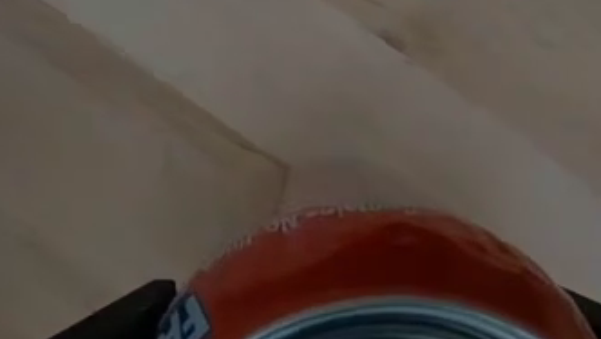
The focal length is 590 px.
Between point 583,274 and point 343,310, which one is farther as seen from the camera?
point 583,274

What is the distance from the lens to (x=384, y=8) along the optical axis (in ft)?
0.564

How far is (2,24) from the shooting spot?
17.5 cm

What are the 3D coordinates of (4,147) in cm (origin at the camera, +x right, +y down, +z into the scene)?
(-9.0, -0.6, 17.8)

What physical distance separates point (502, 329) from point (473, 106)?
0.120m

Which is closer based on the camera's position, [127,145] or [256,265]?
[256,265]

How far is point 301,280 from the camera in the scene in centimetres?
6.7

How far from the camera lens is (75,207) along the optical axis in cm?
17.8

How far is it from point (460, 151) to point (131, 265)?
0.347 feet

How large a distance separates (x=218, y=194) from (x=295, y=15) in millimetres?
57

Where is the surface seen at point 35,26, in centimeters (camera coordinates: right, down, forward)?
(-7.8, -4.2, 17.5)

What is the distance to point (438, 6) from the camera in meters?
0.172

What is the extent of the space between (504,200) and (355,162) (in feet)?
0.151

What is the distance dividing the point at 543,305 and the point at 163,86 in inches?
5.24

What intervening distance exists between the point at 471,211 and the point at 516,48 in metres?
0.049

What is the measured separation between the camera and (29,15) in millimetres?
175

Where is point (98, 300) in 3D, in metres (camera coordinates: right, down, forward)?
(-0.063, 0.041, 0.181)

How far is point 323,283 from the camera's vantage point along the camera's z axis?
65 mm

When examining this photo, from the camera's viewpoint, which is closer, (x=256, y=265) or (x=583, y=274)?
(x=256, y=265)

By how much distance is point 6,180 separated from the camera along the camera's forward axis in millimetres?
179

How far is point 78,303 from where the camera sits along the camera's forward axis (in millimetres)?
181
